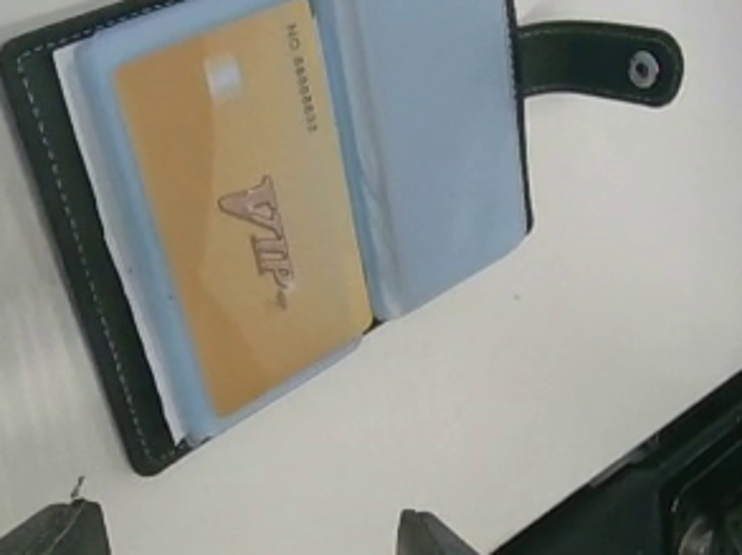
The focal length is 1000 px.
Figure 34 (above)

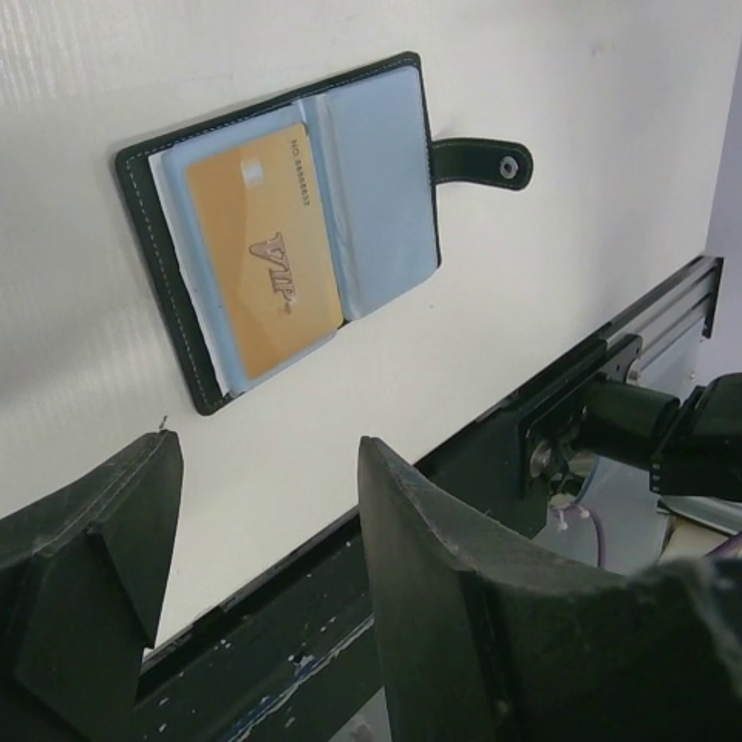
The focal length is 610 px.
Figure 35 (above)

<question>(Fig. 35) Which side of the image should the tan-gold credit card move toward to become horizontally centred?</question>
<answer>Right</answer>
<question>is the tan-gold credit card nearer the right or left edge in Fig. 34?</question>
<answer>Left</answer>
